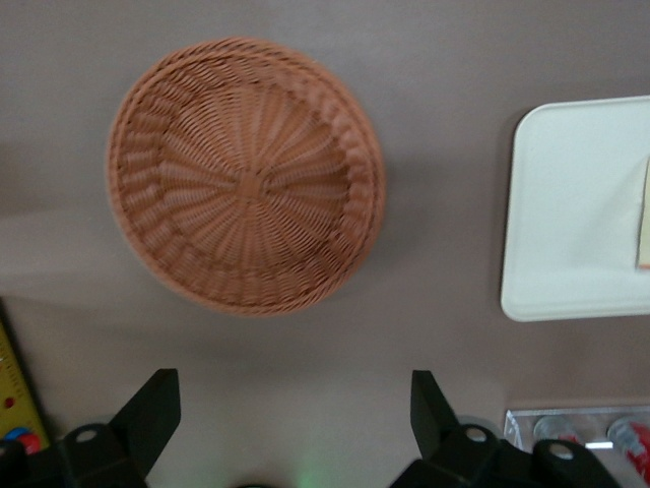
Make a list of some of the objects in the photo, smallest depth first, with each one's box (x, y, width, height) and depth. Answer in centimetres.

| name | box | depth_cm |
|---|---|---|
| white tray | [502, 97, 148, 224] | 44.5 |
| round wicker basket | [108, 38, 277, 278] | 44.9 |
| red and silver can | [533, 415, 51, 29] | 56.0 |

